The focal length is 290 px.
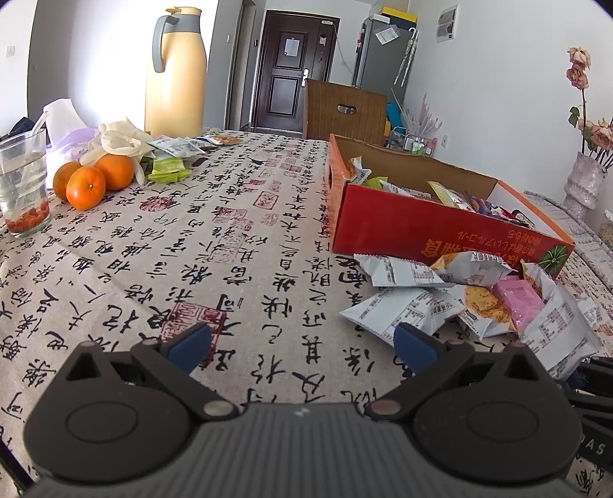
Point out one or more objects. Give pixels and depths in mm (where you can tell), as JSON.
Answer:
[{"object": "wooden chair", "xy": [345, 111], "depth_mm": 1122}, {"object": "glass", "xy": [23, 188]}, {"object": "tall yellow jug", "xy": [176, 72], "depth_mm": 452}, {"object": "box", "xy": [440, 233], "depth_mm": 245}]

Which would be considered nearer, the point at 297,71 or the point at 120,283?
the point at 120,283

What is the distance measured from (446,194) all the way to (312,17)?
188.59 inches

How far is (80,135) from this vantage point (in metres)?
0.310

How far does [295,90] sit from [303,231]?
15.340ft

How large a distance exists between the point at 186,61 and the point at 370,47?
277.7cm

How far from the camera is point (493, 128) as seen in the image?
3.940 ft

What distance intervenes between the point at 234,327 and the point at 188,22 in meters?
0.611

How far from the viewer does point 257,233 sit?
0.897 feet

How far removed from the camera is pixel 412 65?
7.873 ft

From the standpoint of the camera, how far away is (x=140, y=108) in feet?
7.467

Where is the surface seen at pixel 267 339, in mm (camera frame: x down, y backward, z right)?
(53, -172, -22)

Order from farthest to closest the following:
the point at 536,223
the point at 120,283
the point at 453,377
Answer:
the point at 536,223 > the point at 120,283 > the point at 453,377

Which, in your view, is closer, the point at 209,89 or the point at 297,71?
the point at 209,89

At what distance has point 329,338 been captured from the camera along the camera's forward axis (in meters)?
0.181

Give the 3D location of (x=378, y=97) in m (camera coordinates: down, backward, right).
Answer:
(-0.722, -1.141, 0.344)

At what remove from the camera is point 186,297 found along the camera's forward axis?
189 mm

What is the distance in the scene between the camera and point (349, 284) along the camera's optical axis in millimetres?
231
